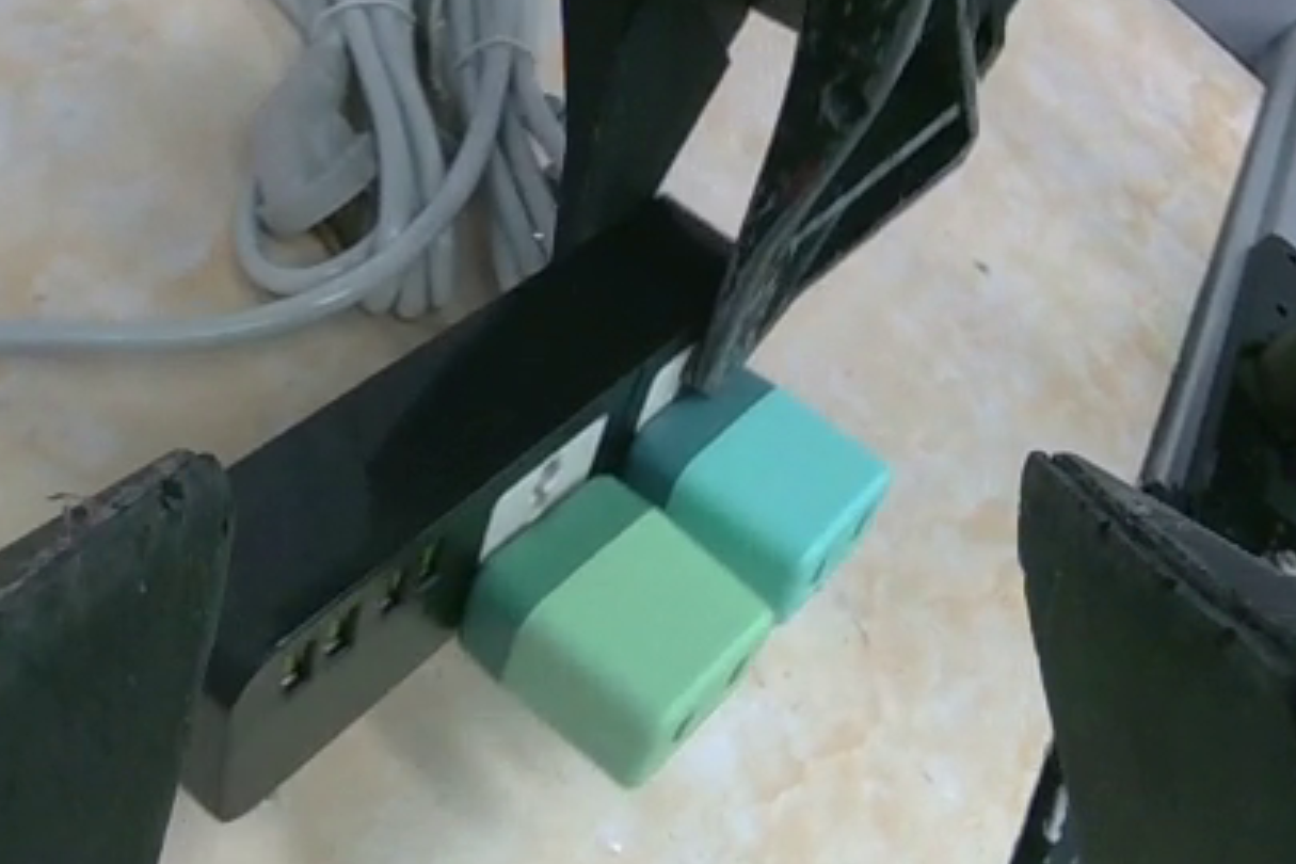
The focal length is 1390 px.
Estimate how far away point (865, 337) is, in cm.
44.7
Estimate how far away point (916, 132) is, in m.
0.276
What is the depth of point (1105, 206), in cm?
56.3
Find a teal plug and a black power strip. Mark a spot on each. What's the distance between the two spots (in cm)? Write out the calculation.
Teal plug: at (750, 468), depth ≈ 28.0 cm
Black power strip: at (507, 411), depth ≈ 25.0 cm
Difference across the image ≈ 4.9 cm
Depth difference = 28.0 - 25.0 = 3.0 cm
Distance = √(difference across the image² + depth difference²) = √(4.9² + 3.0²) = 5.7 cm
